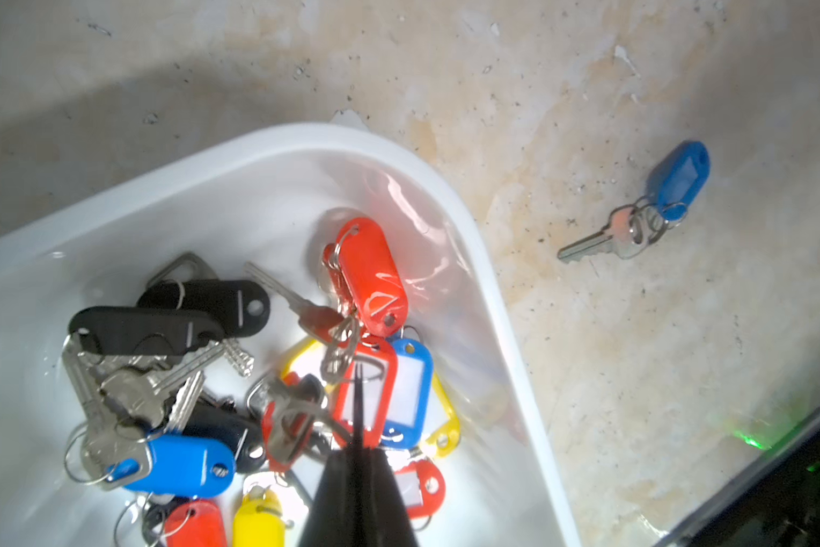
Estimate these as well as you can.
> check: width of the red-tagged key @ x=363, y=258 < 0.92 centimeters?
no
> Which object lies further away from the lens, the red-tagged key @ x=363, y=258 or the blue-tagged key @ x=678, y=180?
The blue-tagged key, by depth.
